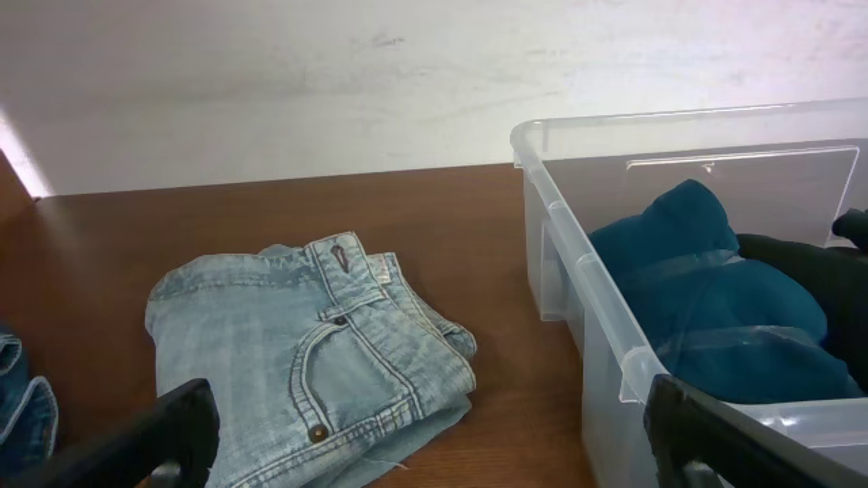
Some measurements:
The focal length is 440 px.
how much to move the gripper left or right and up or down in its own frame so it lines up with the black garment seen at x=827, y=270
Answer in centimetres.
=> Shift 26.2 cm to the right and 7.0 cm down.
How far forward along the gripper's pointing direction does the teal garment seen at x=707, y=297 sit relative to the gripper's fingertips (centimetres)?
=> The teal garment seen at x=707, y=297: 15.1 cm.
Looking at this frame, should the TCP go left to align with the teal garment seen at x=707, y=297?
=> no
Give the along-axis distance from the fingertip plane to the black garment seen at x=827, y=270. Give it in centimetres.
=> Roughly 18.3 cm ahead of the tips.
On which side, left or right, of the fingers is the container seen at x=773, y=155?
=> Should be right.
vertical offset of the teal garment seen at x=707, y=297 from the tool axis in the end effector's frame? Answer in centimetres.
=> The up/down move of the end effector in its own frame that lines it up with the teal garment seen at x=707, y=297 is 7.1 cm down.
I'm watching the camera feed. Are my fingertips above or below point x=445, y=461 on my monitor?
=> The fingertips appear above point x=445, y=461 in the photo.
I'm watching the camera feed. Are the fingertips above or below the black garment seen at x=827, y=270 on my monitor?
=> In the photo, the fingertips are below the black garment seen at x=827, y=270.
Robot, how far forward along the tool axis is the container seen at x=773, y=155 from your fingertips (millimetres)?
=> It's 283 mm.
